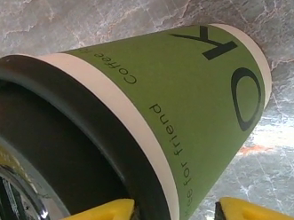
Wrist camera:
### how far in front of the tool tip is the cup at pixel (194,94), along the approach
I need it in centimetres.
The cup at pixel (194,94): 3.7 centimetres.

